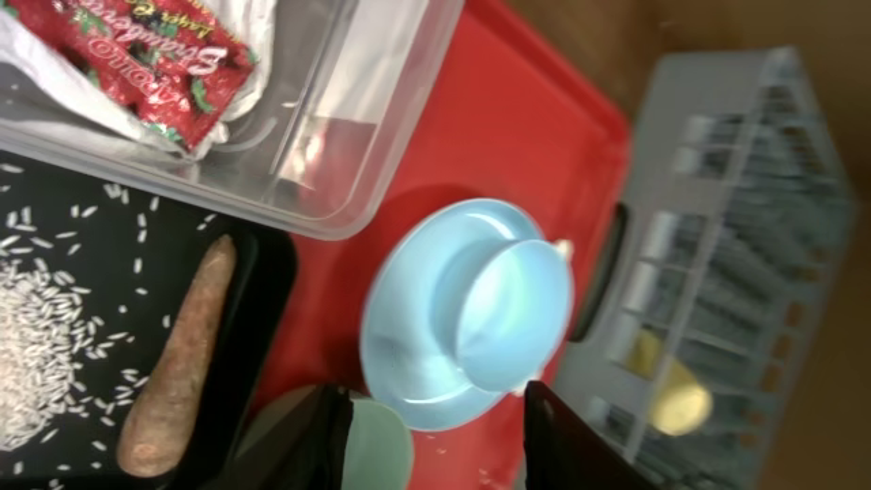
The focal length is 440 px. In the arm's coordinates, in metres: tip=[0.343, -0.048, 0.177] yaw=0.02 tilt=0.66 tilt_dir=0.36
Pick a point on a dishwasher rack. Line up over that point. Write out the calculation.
Dishwasher rack: pixel (732, 181)
Going straight down, the gripper lands at: (234, 238)
Gap right in the image ≈ 0.375 m
Gap up in the image ≈ 0.020 m
Image right, in the arm's axes = (cos(yaw), sin(yaw)) = (cos(0.02), sin(0.02)) = (1.000, 0.020)
Image up, in the arm's axes = (-sin(yaw), cos(yaw)) = (-0.020, 1.000)
Move = gap right · image right + gap up · image up = 0.375 · (1.000, 0.020) + 0.020 · (-0.020, 1.000) = (0.375, 0.028) m
Target = tip + move = (0.343, -0.048) + (0.375, 0.028) = (0.718, -0.020) m
Length of the move = √(0.375² + 0.028²) = 0.376 m
Lined up before the move (within 0.02 m)? 0.376 ≥ 0.02, so no
